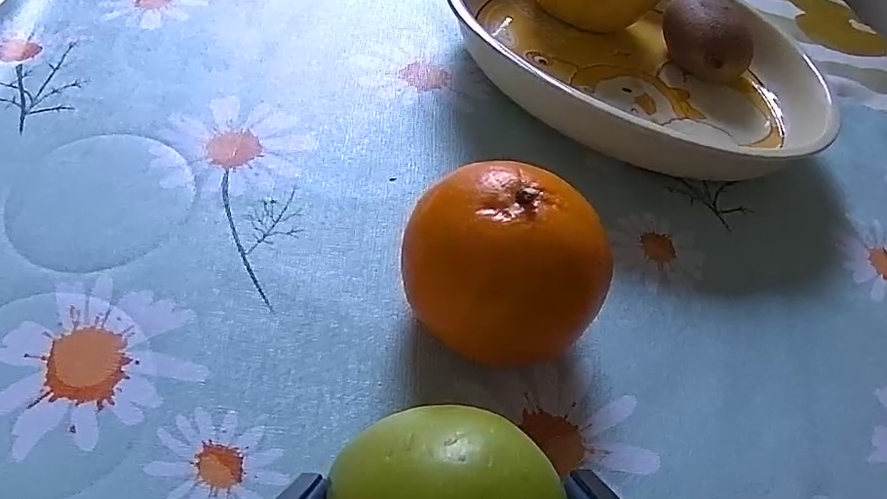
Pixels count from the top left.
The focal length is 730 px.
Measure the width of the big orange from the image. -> Around 58 millimetres, I'd say.
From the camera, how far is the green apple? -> Estimated at 125 millimetres.
